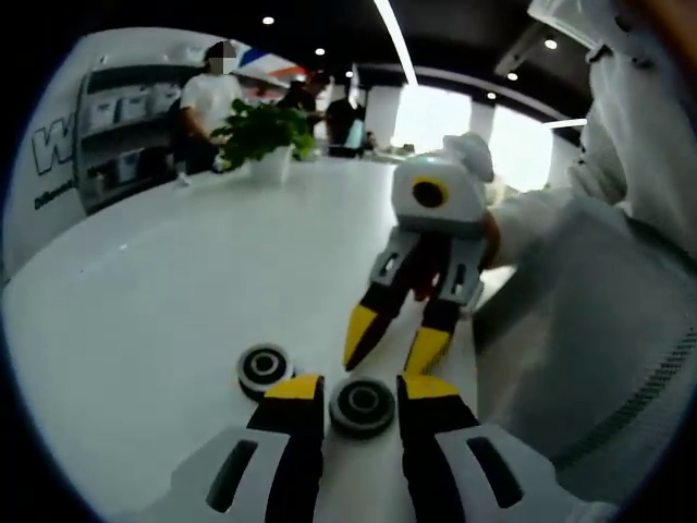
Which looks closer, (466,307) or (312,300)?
(466,307)

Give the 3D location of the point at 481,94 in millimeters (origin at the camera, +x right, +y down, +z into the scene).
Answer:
(2792, -3841, 3505)

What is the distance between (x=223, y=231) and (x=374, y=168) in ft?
3.738

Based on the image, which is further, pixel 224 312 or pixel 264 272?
pixel 264 272

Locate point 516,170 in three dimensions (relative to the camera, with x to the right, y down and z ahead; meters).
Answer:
(3.628, -2.181, 3.986)

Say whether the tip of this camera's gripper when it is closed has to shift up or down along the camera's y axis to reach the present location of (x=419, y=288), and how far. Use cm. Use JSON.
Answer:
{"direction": "up", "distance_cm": 3.9}

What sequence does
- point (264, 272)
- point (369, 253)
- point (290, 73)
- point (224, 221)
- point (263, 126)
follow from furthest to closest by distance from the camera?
point (290, 73), point (263, 126), point (224, 221), point (369, 253), point (264, 272)

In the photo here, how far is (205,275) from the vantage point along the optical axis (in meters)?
0.246

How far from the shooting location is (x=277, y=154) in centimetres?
66.6

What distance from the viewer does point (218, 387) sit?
0.435ft

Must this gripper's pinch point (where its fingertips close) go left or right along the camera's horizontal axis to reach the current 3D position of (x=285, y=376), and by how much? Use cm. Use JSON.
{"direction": "left", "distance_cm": 5.0}

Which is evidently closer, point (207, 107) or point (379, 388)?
point (379, 388)

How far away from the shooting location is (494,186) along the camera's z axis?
434.2 centimetres

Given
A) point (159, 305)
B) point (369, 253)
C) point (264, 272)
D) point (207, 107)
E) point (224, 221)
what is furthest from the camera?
point (207, 107)

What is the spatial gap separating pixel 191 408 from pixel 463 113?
5722 mm

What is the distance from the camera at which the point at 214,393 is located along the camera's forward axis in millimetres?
127

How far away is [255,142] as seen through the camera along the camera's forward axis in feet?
1.932

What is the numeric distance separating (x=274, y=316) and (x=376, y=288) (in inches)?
4.03

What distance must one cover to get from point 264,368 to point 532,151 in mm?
5953

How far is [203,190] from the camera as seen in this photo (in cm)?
62.0

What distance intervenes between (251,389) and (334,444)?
0.211ft

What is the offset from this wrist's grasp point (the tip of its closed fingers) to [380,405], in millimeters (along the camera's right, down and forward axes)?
(11, 28, 9)

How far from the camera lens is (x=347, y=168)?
117.7 centimetres

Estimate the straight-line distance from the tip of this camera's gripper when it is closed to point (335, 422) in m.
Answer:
0.039

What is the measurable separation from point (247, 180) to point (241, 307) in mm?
707

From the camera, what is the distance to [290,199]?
553mm

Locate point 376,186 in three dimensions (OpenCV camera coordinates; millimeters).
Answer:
(71, -287, 794)
